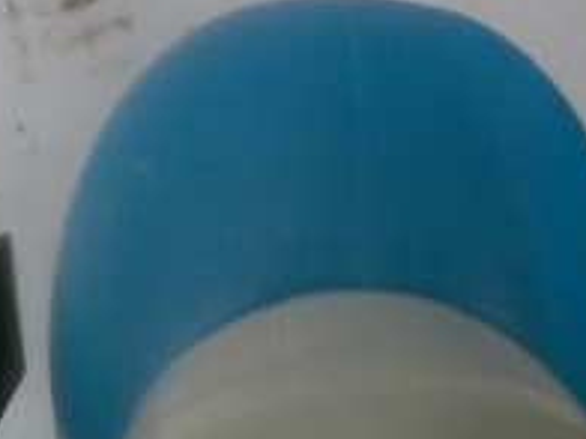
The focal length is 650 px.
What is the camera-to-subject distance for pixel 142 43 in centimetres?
20.1

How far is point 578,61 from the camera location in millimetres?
209

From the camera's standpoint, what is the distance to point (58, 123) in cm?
20.6

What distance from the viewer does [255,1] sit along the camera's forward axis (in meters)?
0.201

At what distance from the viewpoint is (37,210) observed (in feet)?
0.694

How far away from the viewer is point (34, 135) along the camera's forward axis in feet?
0.677

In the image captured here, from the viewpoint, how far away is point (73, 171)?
209mm

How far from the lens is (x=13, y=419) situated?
229 mm

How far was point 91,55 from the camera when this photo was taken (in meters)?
0.201
